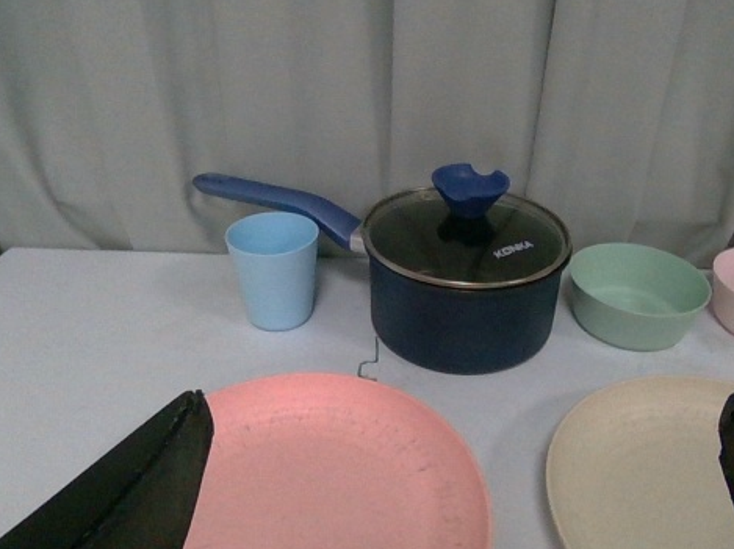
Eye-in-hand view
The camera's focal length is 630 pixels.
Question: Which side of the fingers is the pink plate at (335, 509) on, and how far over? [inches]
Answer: Looks like 1.8 in left.

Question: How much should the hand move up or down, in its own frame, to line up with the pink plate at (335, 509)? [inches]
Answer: Go 9.9 in down.

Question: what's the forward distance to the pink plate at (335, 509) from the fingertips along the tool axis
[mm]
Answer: Looks like 179 mm.

